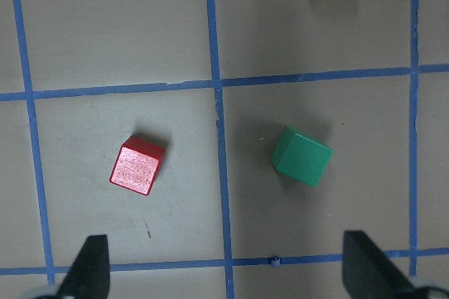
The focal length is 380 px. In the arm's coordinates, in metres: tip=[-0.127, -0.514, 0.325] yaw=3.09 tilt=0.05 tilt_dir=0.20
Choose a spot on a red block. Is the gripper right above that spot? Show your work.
Red block: at (139, 157)
Spot straight below the gripper: (214, 117)
Offset right in the picture ≈ -0.088 m
Offset up in the picture ≈ -0.041 m
Picture right, in the arm's axes = (cos(yaw), sin(yaw)) = (cos(3.09), sin(3.09)) = (-0.999, 0.052)
Picture up, in the arm's axes = (-sin(yaw), cos(yaw)) = (-0.052, -0.999)
Move = offset right × picture right + offset up × picture up = -0.088 × (-0.999, 0.052) + (-0.041) × (-0.052, -0.999) = (0.090, 0.036) m
Goal = tip + move = (-0.127, -0.514) + (0.090, 0.036) = (-0.037, -0.478) m
Length of the move = √(0.090² + 0.036²) = 0.097 m
Lined up (within 0.02 m)? 0.097 ≥ 0.02, so no
